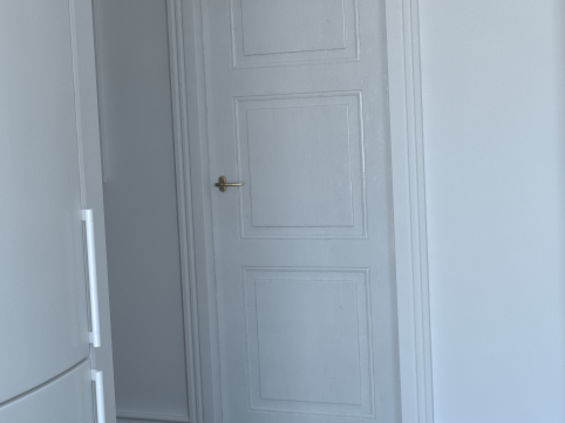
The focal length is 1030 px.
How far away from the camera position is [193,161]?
432 centimetres

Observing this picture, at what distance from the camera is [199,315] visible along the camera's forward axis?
4.39m

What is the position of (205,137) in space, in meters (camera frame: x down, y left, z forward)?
(-0.31, 0.33, 4.35)

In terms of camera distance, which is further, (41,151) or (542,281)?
(542,281)

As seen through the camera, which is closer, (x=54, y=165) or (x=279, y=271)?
(x=54, y=165)

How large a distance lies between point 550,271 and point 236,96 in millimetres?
1426

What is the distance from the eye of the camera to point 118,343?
15.0 ft

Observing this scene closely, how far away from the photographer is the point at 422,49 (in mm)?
4011

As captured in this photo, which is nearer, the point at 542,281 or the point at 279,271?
the point at 542,281

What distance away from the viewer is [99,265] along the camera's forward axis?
2.91 meters

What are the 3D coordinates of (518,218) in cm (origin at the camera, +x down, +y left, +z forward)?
(2, -88, 398)

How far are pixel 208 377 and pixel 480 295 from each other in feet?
3.92

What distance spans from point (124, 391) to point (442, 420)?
1.39 metres

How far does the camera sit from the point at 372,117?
4152mm

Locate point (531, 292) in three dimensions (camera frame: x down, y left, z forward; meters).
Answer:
(0.30, -0.93, 3.99)

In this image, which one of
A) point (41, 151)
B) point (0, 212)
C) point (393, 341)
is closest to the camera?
point (0, 212)

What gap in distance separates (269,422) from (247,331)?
40 cm

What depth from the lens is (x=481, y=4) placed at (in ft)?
12.9

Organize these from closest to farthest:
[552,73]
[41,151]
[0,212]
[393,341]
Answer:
[0,212]
[41,151]
[552,73]
[393,341]

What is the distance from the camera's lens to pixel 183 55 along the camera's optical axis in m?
4.29

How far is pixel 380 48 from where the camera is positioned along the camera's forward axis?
411cm

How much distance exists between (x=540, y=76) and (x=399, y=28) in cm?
55

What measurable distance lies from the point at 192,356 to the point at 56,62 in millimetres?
2152
